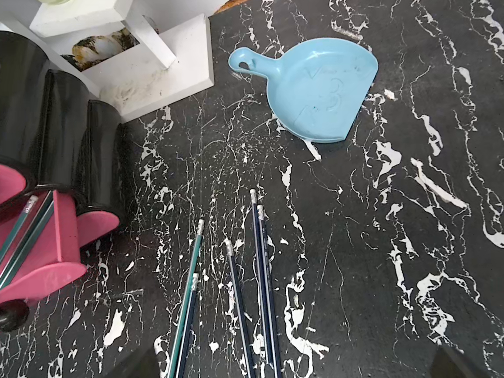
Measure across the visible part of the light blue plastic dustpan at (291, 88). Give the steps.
Real size ≈ 12.2 cm
Edges: (278, 117), (315, 38)
Apparent size = √((315 − 278)² + (117 − 38)²) = 87 px
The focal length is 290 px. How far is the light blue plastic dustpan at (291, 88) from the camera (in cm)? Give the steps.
Depth = focal length × real size / apparent size = 290 × 12.2 / 87 = 40.7 cm
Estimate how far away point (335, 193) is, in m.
0.347
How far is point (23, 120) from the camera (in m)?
0.306
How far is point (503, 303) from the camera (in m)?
0.263
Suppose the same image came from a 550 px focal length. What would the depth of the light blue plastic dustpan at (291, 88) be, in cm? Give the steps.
Depth = focal length × real size / apparent size = 550 × 12.2 / 87 = 77.1 cm
